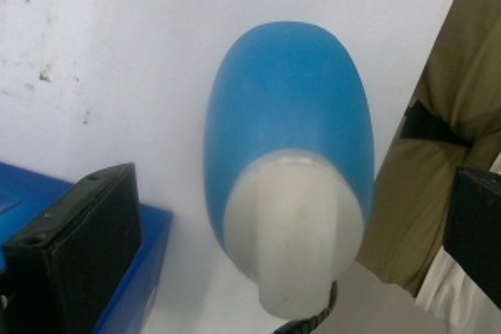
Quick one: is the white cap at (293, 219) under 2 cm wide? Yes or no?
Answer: no
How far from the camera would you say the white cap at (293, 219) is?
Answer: 3.1 in, roughly.
